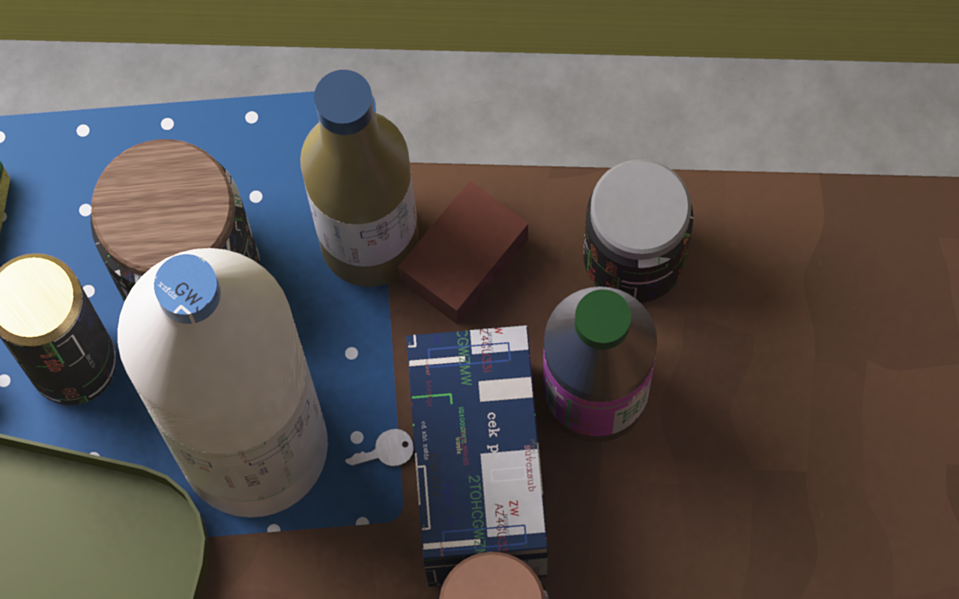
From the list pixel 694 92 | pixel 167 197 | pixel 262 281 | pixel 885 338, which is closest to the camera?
pixel 262 281

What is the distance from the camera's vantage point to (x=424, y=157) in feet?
7.35

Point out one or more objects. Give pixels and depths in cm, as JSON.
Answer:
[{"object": "can", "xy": [54, 330], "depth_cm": 137.4}]

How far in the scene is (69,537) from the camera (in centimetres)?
147.2

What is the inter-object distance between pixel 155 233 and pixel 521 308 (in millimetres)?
238

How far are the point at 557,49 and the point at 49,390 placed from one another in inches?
35.36

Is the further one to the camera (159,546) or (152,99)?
(152,99)

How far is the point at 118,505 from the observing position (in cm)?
147.8

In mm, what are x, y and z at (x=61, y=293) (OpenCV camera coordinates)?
(-228, -3, 1379)

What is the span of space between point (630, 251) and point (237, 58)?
91.9cm

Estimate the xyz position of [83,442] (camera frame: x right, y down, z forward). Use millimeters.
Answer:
(-234, 85, 1492)

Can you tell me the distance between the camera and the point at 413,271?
4.888 ft

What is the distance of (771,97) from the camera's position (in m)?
2.25

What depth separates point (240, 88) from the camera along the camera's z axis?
7.425 feet

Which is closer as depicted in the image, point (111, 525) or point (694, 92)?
point (111, 525)

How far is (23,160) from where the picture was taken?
5.073 feet

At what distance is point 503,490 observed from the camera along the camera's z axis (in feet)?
4.58

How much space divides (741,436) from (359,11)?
0.82 m
